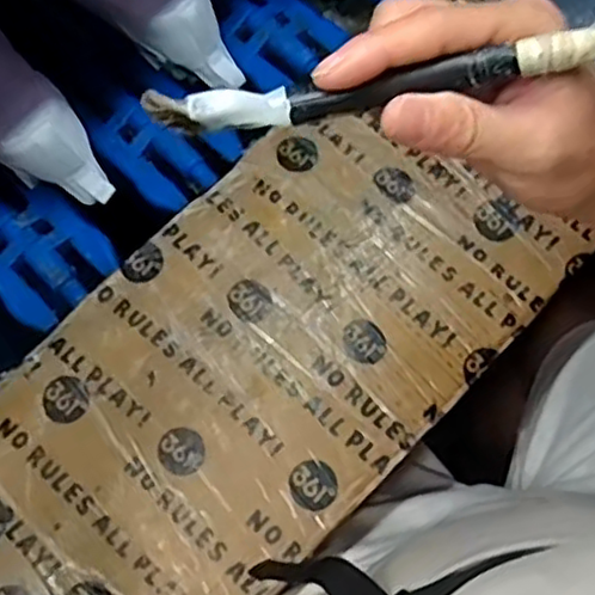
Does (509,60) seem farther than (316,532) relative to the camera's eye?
No

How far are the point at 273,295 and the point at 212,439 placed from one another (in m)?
0.11

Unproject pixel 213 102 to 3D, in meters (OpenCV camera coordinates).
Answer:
(-0.030, -0.070, 0.279)

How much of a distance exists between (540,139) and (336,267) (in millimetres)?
308

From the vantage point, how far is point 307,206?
598mm

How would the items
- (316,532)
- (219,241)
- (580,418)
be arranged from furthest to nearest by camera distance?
(580,418) → (219,241) → (316,532)

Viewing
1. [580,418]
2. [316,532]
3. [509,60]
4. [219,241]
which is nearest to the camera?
[509,60]

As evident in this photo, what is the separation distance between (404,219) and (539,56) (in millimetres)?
318

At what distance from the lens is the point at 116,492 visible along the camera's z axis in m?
0.54

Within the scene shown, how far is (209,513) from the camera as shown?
0.54m

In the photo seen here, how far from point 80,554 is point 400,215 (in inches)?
13.03

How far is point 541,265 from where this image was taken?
0.58m

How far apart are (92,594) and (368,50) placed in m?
0.41

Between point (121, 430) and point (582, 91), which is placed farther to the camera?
point (121, 430)

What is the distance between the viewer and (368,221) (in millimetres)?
593

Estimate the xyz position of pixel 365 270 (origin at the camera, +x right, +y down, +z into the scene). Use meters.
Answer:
(0.051, -0.020, 0.584)

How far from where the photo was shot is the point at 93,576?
1.726 feet

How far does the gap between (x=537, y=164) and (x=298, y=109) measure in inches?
3.60

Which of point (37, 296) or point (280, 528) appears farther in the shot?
point (37, 296)

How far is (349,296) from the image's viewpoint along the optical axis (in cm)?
57.9

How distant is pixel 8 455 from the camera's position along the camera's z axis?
1.802 ft

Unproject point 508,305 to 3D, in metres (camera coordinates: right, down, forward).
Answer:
(0.157, 0.006, 0.578)

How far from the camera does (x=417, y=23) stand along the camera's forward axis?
272 millimetres
